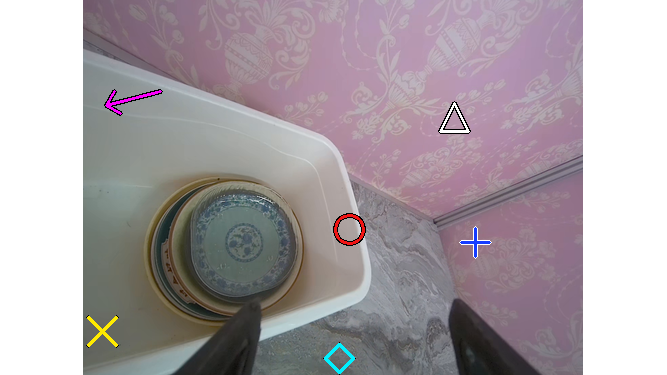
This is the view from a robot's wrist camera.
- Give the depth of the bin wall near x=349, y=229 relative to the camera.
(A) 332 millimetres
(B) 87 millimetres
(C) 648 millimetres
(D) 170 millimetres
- (A)
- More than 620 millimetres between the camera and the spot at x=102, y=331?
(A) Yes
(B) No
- (B)
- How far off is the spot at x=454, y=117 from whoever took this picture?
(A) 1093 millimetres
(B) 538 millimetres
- (B)
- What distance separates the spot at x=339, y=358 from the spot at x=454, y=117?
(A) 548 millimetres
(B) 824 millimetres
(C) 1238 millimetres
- (A)
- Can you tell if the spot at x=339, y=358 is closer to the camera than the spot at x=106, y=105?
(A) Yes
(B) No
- (B)
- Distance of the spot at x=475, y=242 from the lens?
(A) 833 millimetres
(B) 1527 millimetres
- (A)
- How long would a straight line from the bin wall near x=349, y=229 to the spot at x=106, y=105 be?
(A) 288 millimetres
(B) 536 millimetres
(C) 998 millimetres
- (A)
